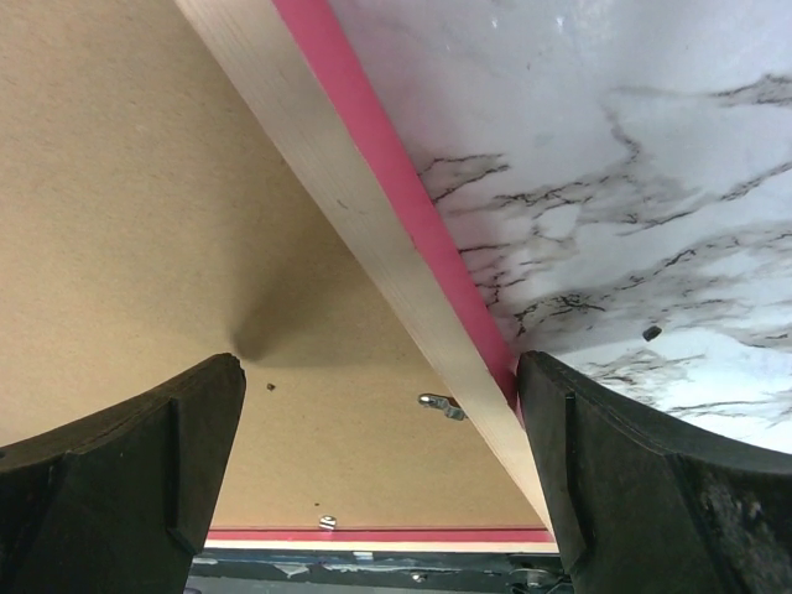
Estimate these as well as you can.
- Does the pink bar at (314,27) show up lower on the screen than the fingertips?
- no
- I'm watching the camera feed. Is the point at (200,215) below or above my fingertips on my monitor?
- above
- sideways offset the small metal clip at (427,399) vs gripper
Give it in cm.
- right 1.6 cm
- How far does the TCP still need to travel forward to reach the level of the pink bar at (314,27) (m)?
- 0.010 m
